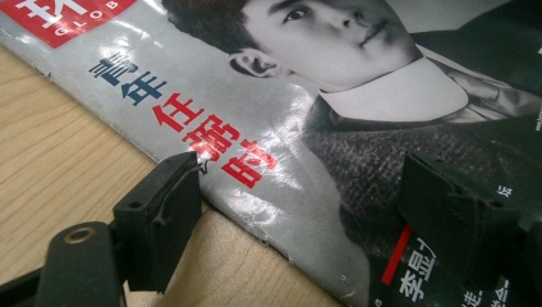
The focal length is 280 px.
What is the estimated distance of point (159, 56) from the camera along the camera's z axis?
0.131 metres

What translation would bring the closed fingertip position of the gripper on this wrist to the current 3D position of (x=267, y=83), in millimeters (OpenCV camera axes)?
(-11, -39, 13)

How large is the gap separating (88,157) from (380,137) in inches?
4.67

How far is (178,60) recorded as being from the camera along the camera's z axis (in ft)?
0.428

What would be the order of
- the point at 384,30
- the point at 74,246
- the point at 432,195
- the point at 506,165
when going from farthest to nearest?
the point at 384,30
the point at 506,165
the point at 432,195
the point at 74,246

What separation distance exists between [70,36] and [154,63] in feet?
0.148

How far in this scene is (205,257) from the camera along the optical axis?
3.69 inches

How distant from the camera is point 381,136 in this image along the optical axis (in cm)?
11.4

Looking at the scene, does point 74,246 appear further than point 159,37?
No

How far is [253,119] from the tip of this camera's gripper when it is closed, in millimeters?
28

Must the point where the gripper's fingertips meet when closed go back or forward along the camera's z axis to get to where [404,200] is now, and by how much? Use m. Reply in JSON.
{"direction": "back", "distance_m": 0.027}

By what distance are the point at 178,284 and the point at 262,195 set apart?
4.0 centimetres

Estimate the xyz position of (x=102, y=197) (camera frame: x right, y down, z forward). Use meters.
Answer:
(-0.063, 0.016, 0.103)

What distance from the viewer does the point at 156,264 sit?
0.063m

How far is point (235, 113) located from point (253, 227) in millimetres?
49

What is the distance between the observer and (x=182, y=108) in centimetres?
11.7

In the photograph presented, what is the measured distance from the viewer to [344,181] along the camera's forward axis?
10.5 cm

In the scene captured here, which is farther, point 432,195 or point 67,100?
point 67,100

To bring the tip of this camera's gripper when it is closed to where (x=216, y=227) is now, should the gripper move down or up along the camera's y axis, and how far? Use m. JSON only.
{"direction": "down", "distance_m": 0.019}

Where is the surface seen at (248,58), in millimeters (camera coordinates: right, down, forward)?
(-11, -46, 134)

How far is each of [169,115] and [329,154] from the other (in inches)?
2.64

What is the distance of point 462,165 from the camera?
0.098 m

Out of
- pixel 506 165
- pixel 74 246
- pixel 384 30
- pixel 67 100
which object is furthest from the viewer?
pixel 384 30

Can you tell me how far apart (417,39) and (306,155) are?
0.095m

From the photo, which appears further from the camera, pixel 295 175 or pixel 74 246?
pixel 295 175

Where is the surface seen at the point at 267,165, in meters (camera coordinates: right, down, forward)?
(-0.001, 0.005, 0.107)

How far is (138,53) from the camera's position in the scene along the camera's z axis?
131 millimetres
